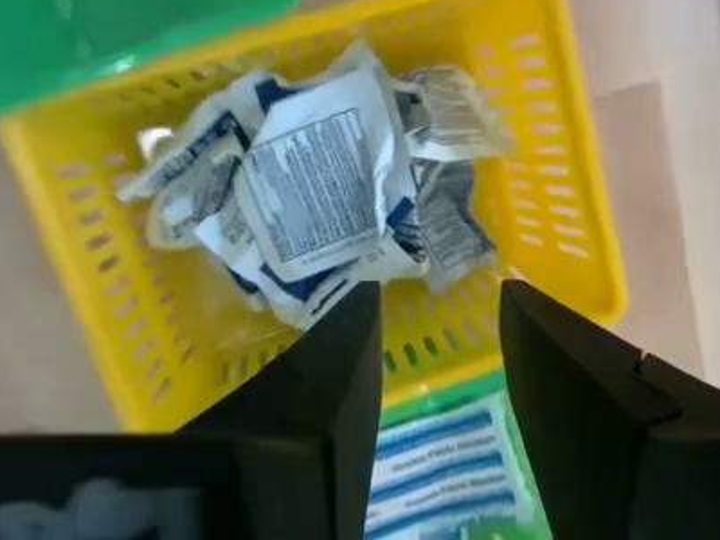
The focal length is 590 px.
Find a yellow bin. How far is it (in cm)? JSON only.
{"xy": [179, 342], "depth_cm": 19.8}
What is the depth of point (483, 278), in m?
0.228
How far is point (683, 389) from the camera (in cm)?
6.8
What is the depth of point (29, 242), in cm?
20.2
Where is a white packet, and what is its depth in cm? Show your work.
Location: (456, 132)
Edges: (442, 65), (462, 159)
Size in the image = √((462 − 442)² + (159 − 65)²) = 96 px
Physical size ≈ 3.4 cm
Distance = focal length × physical size ÷ size in the image = 590 × 3.4 ÷ 96 = 20.9 cm
